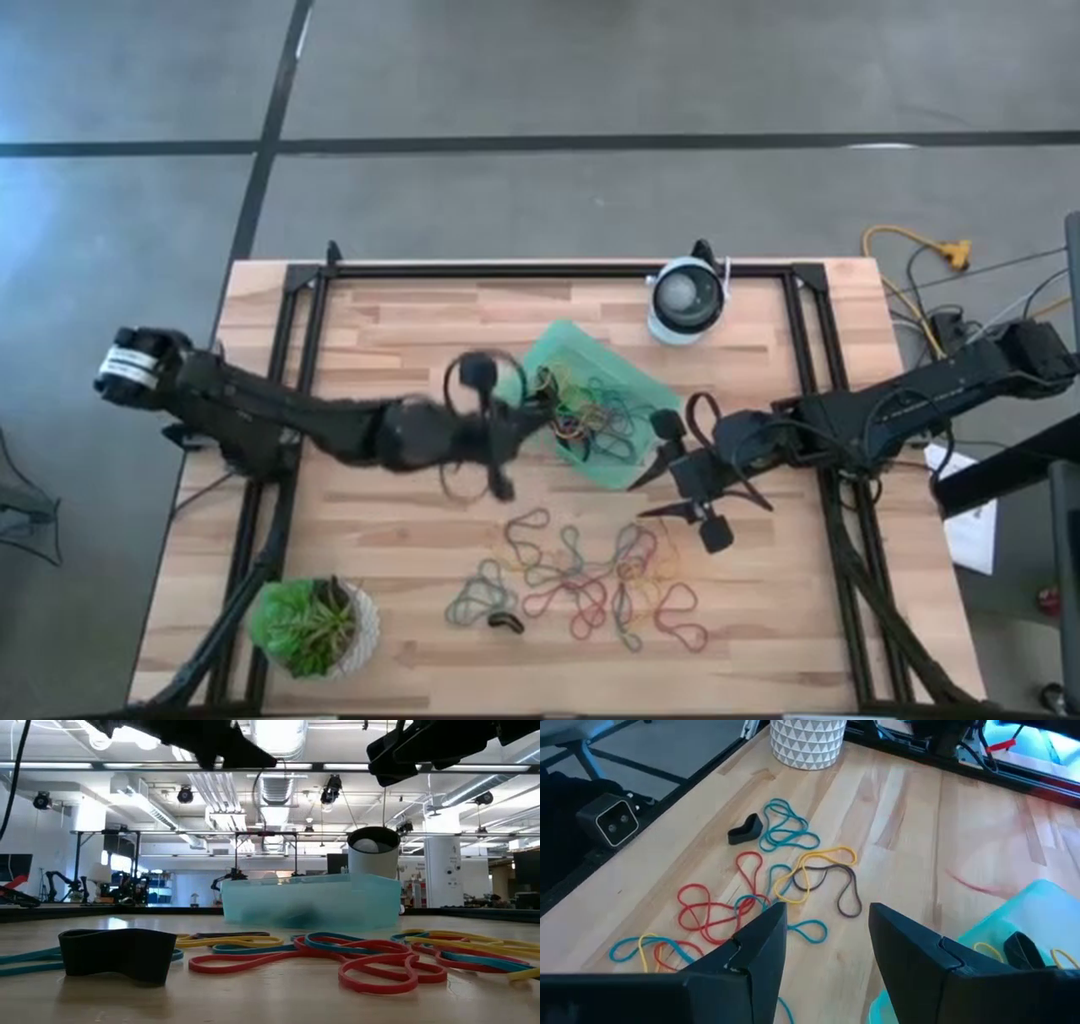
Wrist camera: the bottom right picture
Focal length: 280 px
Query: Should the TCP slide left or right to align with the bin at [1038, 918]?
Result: I'm going with right.
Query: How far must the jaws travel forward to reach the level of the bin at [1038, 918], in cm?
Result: 19.6 cm from the fingertips.
